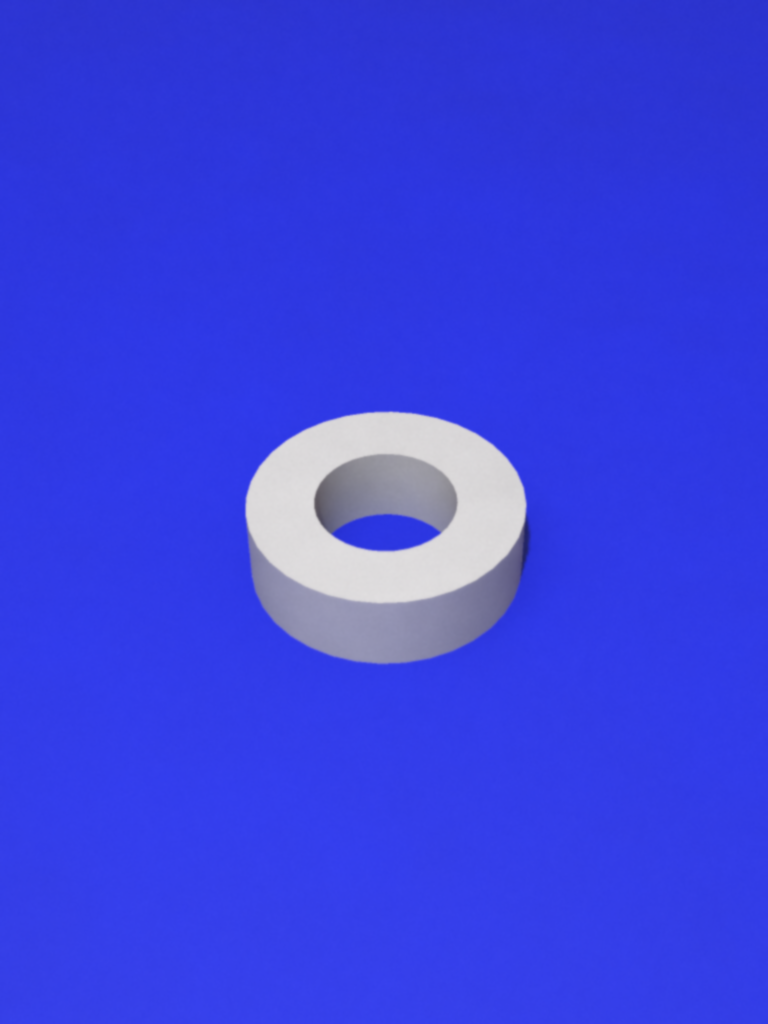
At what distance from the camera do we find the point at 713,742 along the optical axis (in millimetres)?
306

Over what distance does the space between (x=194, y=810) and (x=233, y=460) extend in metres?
0.105

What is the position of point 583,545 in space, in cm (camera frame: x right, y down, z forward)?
(4.6, 0.8, 34.9)

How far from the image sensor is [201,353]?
1.326 feet

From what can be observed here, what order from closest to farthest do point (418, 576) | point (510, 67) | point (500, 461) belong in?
point (418, 576) < point (500, 461) < point (510, 67)

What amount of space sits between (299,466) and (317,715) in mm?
60

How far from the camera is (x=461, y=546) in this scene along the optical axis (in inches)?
12.67

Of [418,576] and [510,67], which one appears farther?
[510,67]

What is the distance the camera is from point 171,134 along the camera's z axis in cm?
49.1

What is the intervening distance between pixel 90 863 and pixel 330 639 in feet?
0.227

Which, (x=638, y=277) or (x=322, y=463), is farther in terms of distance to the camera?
(x=638, y=277)

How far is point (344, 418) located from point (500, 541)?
54 millimetres

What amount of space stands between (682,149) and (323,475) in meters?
0.209

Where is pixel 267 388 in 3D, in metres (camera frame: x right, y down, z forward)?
(-0.031, -0.032, 0.393)

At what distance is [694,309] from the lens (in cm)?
41.7

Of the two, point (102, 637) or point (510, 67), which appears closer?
point (102, 637)

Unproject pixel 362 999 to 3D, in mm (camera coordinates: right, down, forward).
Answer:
(-4, 86, 266)

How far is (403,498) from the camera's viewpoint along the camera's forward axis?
353 millimetres

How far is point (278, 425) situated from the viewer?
38.2 centimetres

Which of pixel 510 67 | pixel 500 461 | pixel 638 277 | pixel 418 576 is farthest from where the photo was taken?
pixel 510 67

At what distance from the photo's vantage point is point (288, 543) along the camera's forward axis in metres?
0.323

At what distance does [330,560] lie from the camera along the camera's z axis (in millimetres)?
319

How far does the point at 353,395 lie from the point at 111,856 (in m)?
0.148
